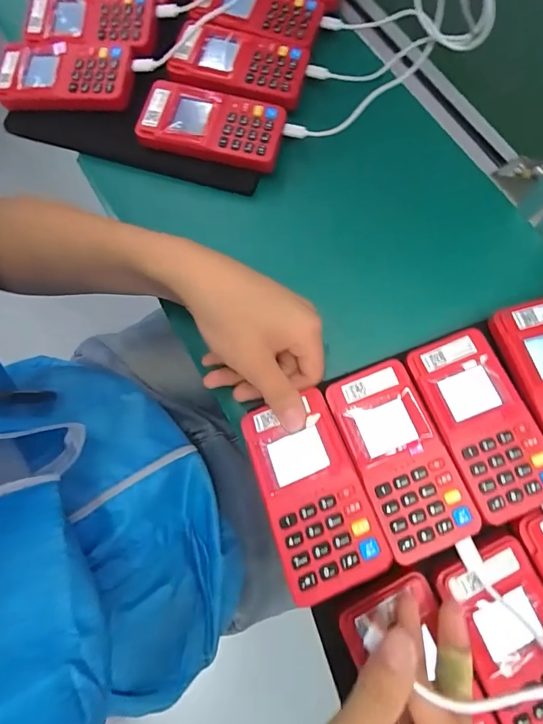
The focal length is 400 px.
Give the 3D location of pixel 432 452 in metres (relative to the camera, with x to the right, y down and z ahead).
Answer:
(0.109, 0.058, 0.262)

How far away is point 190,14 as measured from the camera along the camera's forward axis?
350 millimetres

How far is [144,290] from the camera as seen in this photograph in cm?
29.3

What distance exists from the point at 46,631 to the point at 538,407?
0.323 meters

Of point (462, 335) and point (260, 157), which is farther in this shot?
point (260, 157)

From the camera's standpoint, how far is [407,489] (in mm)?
260

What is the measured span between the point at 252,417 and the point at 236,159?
21.4 centimetres

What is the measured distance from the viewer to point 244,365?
27.1 centimetres

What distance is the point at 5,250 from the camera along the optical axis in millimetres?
330

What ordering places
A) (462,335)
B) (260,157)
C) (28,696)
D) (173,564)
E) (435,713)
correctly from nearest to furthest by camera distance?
(435,713) → (28,696) → (462,335) → (260,157) → (173,564)

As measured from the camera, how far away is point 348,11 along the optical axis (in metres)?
0.372

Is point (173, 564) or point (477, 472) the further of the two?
point (173, 564)

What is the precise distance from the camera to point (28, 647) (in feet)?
0.811

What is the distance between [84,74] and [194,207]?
0.463 ft

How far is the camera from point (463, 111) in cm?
34.7

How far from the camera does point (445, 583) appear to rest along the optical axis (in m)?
0.256

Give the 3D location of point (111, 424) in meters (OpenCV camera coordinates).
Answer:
(-0.151, 0.057, 0.427)

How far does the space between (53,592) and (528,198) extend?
43.2 cm

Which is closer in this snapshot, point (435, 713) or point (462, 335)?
point (435, 713)

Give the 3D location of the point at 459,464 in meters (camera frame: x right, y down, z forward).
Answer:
(0.125, 0.065, 0.256)

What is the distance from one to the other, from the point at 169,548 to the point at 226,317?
27.2 cm

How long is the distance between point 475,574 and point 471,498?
45 millimetres

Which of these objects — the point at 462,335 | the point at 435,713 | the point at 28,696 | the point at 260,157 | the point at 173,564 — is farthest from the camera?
the point at 173,564
